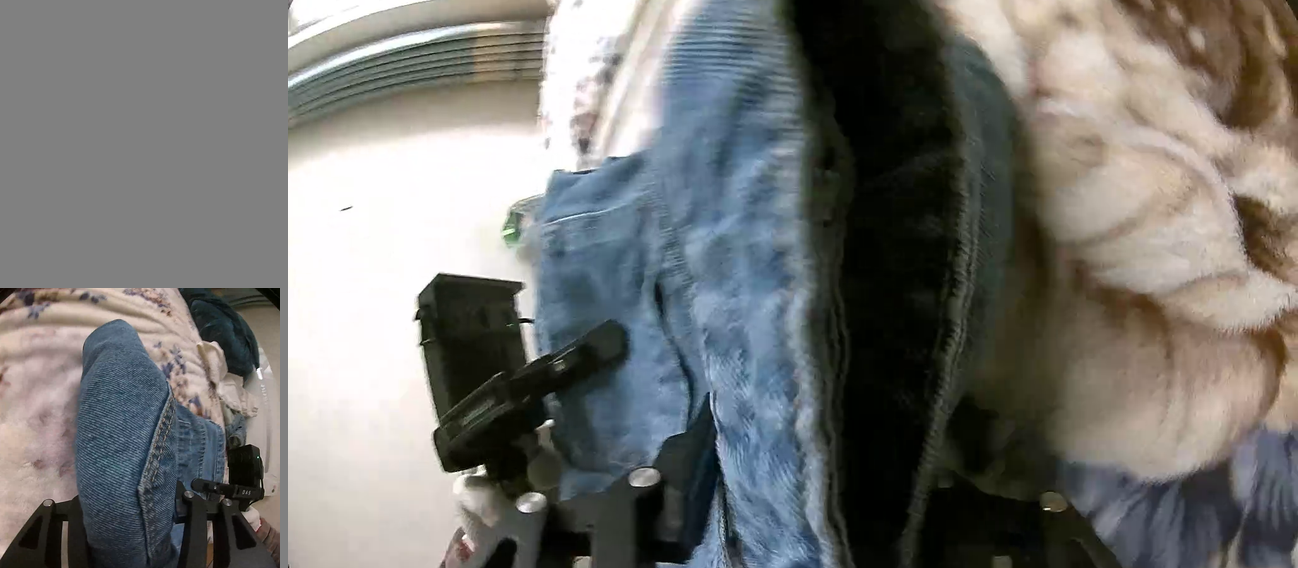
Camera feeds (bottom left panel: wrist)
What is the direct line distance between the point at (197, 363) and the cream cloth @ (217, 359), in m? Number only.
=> 0.124
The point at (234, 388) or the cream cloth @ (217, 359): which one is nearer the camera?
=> cream cloth @ (217, 359)
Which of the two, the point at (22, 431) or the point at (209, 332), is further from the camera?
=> point at (209, 332)
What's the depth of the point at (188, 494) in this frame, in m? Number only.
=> 0.073
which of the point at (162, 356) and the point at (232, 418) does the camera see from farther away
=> point at (232, 418)
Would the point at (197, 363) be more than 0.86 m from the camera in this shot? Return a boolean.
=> false
